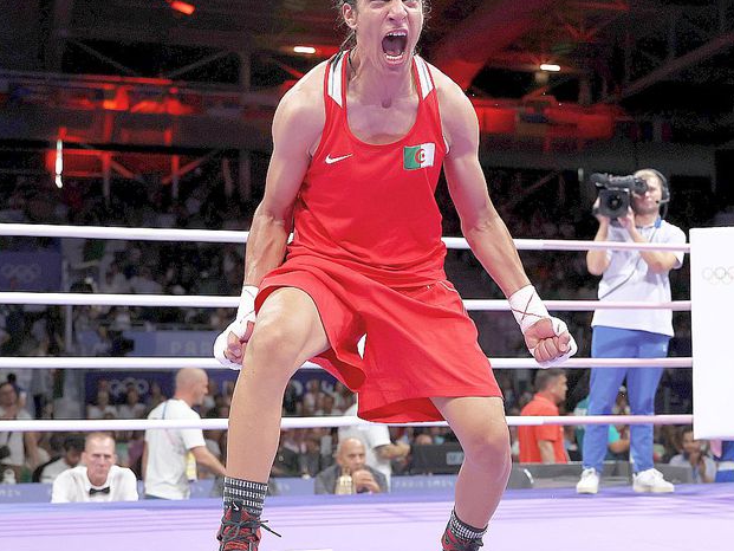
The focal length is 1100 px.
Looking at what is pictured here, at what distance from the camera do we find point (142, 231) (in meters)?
3.26

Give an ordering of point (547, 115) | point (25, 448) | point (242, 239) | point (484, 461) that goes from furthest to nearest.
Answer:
point (547, 115), point (25, 448), point (242, 239), point (484, 461)

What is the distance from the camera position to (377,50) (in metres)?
1.86

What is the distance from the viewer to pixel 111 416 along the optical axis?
9297 mm

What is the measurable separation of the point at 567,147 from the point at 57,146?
5.72m

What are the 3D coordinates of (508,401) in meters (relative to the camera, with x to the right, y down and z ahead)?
(1.41, 1.25, 11.02)

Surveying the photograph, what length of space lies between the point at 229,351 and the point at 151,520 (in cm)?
125

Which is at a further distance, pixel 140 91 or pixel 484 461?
pixel 140 91

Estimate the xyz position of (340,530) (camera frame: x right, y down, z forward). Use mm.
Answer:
(-63, 619, 2688)

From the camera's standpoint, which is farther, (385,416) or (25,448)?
(25,448)

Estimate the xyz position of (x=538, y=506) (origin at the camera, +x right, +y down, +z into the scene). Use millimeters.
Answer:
(501, 675, 3232)

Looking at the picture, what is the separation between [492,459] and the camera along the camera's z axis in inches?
72.2

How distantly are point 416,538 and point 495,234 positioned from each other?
873mm

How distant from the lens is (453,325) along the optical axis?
6.22ft

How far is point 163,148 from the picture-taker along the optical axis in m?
12.7

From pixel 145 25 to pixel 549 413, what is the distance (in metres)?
6.72

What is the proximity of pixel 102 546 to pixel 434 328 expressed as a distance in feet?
3.35

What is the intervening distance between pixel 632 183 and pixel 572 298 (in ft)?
28.7

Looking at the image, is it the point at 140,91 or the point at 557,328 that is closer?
the point at 557,328

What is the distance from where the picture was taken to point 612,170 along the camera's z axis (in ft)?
41.8

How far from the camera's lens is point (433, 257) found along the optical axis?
1.99 meters

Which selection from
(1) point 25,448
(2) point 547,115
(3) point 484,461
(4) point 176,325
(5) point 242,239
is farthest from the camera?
(2) point 547,115

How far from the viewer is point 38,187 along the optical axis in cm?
1189
